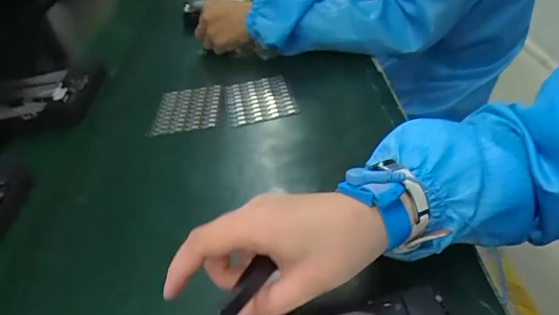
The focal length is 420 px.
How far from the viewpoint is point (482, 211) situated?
0.28 metres

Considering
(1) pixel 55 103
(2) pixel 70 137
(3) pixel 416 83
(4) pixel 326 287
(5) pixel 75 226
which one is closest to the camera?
(4) pixel 326 287

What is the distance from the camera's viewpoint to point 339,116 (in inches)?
19.05

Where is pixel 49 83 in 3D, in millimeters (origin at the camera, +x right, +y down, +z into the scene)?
(-322, -104, 595)

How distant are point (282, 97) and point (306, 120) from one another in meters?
0.06

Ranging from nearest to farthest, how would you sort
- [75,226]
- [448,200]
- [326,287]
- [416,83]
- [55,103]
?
[326,287]
[448,200]
[75,226]
[55,103]
[416,83]

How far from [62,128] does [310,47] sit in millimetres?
329

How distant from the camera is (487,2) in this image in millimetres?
582

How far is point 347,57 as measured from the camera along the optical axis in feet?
1.87

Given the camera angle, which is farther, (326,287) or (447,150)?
(447,150)

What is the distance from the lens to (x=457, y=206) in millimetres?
271

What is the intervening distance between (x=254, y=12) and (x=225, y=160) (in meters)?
0.24

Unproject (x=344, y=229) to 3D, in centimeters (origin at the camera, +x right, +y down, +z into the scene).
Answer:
(3.8, 4.1, 24.5)

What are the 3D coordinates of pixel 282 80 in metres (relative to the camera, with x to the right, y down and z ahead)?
(0.004, -0.101, 0.560)

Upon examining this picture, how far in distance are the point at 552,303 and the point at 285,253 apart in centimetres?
42.4

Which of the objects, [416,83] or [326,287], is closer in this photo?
[326,287]

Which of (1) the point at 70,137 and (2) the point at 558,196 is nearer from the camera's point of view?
(2) the point at 558,196

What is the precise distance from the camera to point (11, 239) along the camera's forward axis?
38.9 cm

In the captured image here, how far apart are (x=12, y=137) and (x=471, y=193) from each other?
50.5 centimetres

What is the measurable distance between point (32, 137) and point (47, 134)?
0.057 feet

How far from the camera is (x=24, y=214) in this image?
0.41 meters

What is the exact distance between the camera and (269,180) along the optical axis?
0.42 metres

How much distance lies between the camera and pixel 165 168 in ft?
1.43
